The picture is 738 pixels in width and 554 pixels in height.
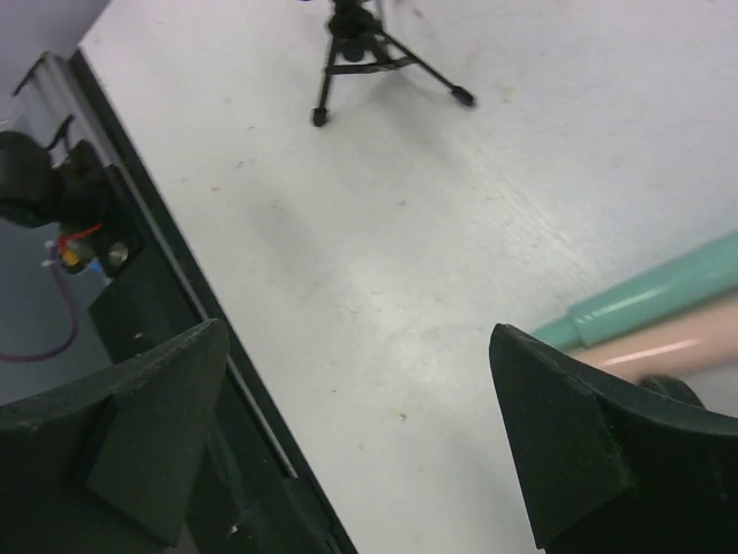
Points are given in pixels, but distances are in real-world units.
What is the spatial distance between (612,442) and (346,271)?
36.3 centimetres

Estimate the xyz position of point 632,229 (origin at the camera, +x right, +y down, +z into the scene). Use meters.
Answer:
(0.200, -0.035, 0.338)

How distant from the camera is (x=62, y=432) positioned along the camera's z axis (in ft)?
0.222

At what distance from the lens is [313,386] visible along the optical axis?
0.433 m

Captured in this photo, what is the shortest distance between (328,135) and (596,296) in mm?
289

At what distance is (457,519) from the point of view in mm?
366

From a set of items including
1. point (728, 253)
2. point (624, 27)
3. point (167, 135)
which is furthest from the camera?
point (167, 135)

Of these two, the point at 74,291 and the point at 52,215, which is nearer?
the point at 52,215

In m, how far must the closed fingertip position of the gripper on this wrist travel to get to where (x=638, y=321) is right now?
0.246

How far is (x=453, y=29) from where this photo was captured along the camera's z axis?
1.359ft

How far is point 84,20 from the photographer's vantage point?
668 millimetres

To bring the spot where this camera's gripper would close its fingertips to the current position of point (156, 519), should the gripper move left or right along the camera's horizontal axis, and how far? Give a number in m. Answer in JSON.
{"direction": "left", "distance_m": 0.043}

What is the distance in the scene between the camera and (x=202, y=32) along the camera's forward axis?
54.7 centimetres

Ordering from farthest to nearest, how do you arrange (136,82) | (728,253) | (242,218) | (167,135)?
(136,82), (167,135), (242,218), (728,253)

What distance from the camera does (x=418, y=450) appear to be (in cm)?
38.5

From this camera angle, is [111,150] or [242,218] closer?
[242,218]

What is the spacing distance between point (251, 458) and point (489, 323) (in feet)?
0.886

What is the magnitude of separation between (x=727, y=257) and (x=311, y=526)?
0.396 meters

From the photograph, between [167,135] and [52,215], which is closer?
[52,215]

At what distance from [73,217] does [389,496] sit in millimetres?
475

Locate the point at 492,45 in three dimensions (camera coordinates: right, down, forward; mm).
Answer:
(111, -203, 398)

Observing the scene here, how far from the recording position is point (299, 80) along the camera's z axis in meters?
0.480

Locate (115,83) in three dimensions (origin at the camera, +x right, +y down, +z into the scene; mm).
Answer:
(-339, -258, 606)

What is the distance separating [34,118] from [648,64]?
0.788 meters

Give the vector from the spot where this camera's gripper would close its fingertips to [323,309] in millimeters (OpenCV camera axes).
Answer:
(-39, 15, 288)

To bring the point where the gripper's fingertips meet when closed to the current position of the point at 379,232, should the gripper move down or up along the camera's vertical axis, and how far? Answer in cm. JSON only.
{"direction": "up", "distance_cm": 5.8}

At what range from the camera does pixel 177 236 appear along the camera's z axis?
0.530 meters
